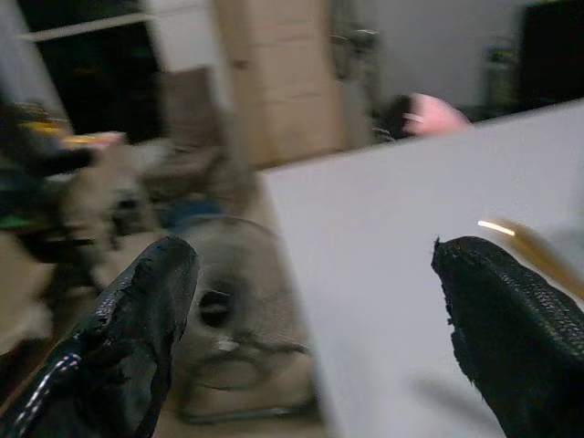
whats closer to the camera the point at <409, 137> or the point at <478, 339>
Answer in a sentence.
That's the point at <478, 339>.
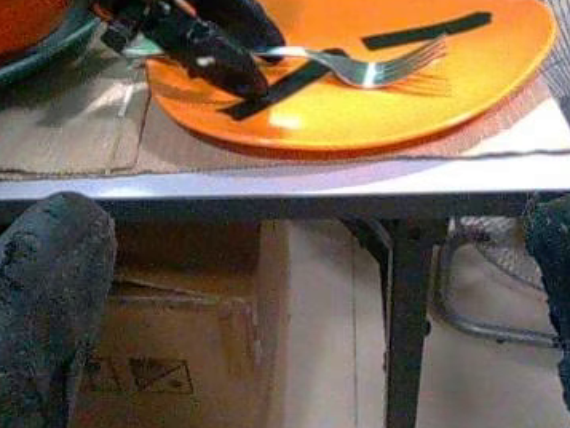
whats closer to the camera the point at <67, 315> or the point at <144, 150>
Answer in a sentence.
That's the point at <67, 315>.
